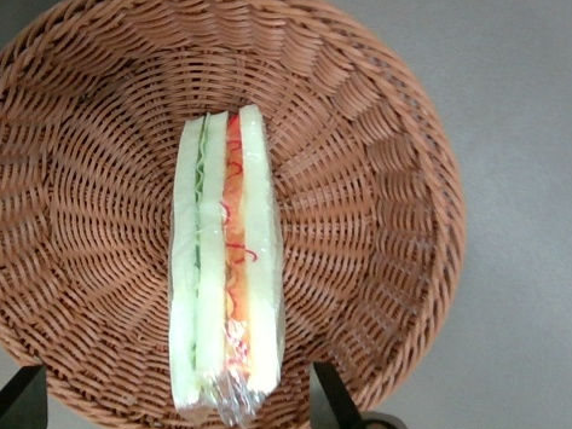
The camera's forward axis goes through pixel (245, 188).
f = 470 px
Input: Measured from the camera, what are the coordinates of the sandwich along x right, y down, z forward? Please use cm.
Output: (-1.0, 4.2, 21.6)
